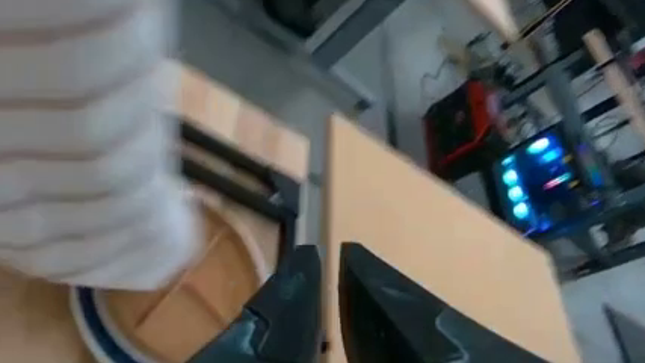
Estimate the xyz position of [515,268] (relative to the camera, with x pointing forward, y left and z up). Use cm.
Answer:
(112.5, -42.7, -19.4)

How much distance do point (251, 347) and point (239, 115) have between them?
68.7 cm

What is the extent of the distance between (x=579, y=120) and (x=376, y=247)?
2.734 m

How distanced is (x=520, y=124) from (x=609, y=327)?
1404 mm

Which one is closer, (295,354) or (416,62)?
(295,354)

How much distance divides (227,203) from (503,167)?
2.651 m

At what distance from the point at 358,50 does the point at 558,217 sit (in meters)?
1.461

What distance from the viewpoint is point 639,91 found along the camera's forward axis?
3.004 metres

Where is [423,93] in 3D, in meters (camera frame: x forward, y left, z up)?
(3.209, -0.637, 0.563)

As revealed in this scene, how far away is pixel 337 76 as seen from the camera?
8.195 feet

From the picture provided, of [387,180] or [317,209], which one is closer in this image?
[317,209]

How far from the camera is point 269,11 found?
237.2 centimetres

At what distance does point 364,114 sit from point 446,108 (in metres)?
0.577

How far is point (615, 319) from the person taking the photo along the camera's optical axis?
3.321m

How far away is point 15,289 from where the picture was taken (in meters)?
0.411

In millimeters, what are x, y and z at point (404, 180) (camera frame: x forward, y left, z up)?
(978, -157, 1)

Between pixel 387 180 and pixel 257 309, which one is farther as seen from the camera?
pixel 387 180

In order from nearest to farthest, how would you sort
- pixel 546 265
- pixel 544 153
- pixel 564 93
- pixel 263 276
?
pixel 263 276 < pixel 546 265 < pixel 544 153 < pixel 564 93

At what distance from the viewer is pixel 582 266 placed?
3325 mm

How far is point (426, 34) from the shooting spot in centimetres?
378.3

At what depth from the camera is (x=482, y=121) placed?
102.17 inches

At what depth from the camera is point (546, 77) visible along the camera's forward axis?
11.508ft

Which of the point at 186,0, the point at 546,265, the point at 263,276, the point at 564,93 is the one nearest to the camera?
the point at 263,276
